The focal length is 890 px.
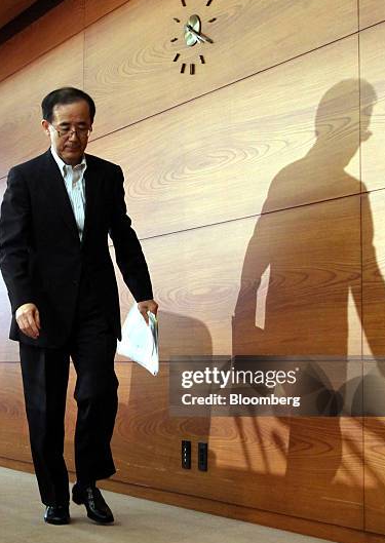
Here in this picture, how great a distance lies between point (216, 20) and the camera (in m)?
3.23

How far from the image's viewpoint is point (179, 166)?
3369 mm

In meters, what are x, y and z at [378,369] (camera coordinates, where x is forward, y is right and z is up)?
(2.47, 0.52, -0.27)

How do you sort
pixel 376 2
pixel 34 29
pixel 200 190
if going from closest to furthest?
pixel 376 2 < pixel 200 190 < pixel 34 29

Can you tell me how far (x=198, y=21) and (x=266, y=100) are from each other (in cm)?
55

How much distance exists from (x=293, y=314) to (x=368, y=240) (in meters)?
0.38

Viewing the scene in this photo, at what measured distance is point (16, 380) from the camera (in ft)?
14.5

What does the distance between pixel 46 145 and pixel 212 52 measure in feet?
4.44

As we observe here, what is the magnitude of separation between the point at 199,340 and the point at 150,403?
0.40 m

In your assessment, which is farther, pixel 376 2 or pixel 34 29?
pixel 34 29

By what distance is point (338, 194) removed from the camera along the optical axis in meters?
2.65

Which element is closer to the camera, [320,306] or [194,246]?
[320,306]

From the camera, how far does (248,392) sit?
9.58 feet

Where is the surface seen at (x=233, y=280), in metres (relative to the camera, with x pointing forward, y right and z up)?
(3.04, 0.14, -0.03)

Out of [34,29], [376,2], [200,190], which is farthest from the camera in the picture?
[34,29]

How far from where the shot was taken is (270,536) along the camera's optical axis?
2614mm

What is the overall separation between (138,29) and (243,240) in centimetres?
120

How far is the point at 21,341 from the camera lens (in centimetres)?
283

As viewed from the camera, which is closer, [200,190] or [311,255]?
[311,255]

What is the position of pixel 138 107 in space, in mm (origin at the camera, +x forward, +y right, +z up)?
(3657, -223, 673)

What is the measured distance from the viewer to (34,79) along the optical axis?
14.9 feet

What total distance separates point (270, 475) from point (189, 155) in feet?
4.01

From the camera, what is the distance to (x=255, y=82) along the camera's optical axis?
3.02 m
